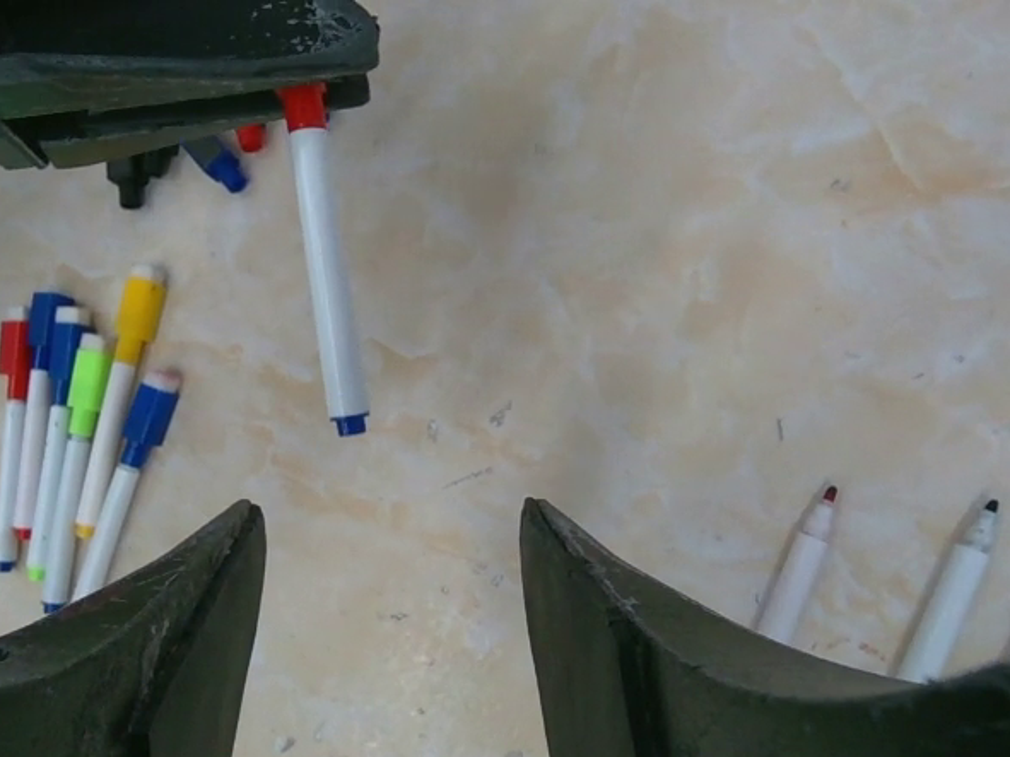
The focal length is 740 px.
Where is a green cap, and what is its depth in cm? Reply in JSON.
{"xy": [93, 359], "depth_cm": 29.9}
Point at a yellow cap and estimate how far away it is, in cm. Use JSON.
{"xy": [142, 303], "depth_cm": 29.7}
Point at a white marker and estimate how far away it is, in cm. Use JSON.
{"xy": [792, 590], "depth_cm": 22.6}
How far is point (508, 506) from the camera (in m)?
0.259
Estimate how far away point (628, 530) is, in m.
0.247
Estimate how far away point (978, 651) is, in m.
0.216
